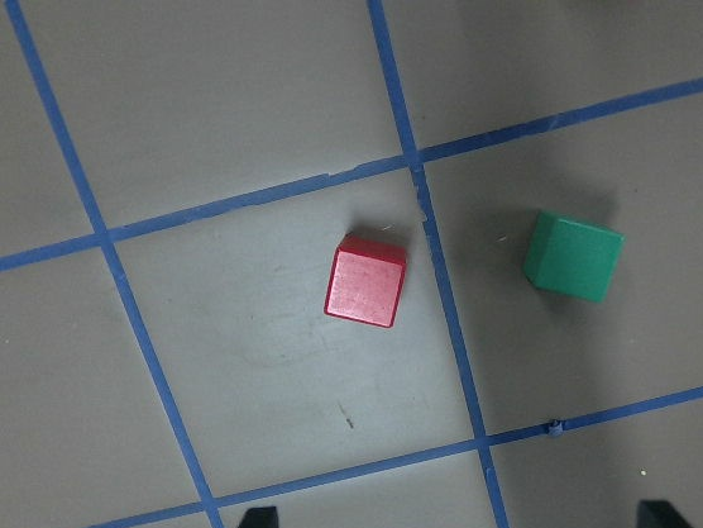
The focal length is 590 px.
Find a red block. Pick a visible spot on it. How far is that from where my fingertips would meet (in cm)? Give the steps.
Where the fingertips would meet: pixel (453, 516), depth ≈ 16.0 cm
Red block: pixel (367, 279), depth ≈ 39.9 cm
Ahead = object depth − fingertip depth = 39.9 − 16.0 = 23.9 cm
Right of the fingertips ≈ -4.0 cm
Down from the fingertips ≈ -7.6 cm
Total distance = √(ahead² + right² + down²) = √(23.9² + (-4.0)² + (-7.6)²) = 25.4 cm
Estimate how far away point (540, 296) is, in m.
0.456
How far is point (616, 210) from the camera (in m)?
0.437
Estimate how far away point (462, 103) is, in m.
0.415
